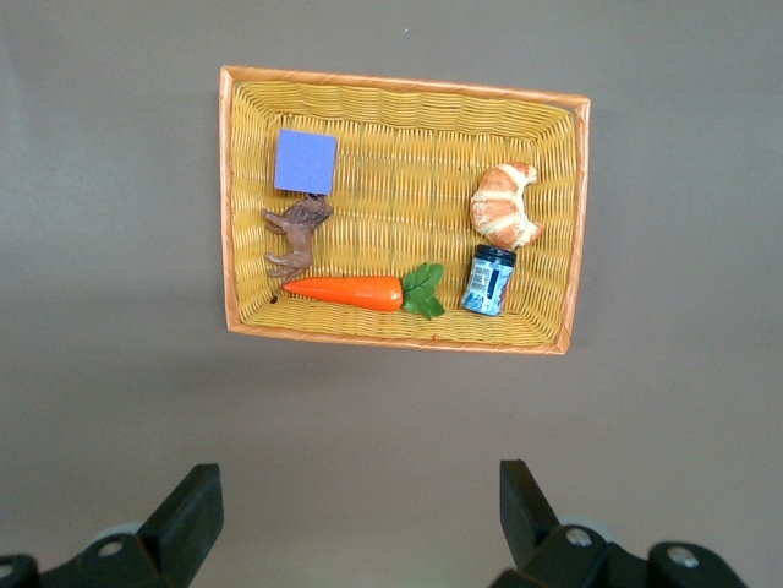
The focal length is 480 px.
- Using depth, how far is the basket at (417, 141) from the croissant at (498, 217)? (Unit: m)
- 0.133 metres
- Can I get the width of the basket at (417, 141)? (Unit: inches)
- 15.4 inches
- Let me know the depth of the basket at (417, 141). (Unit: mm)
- 560 millimetres
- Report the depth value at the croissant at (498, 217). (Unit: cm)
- 53.0 centimetres
